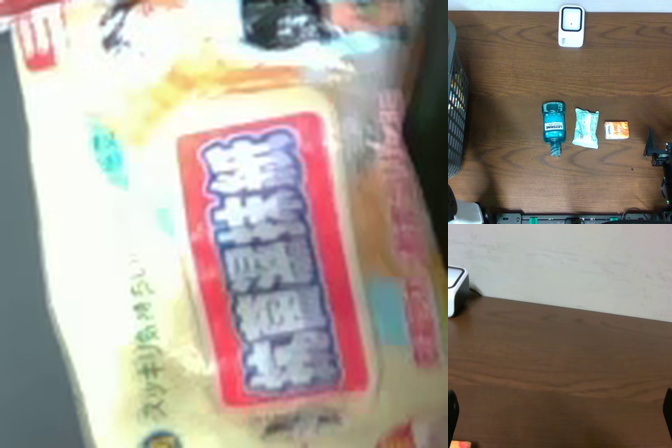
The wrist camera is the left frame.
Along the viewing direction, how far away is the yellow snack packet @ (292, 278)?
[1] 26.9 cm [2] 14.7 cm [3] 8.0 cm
[1]
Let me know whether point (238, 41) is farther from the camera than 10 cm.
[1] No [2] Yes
[2]
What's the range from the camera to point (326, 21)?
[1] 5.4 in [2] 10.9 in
[2]
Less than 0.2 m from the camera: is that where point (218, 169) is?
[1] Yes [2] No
[2]
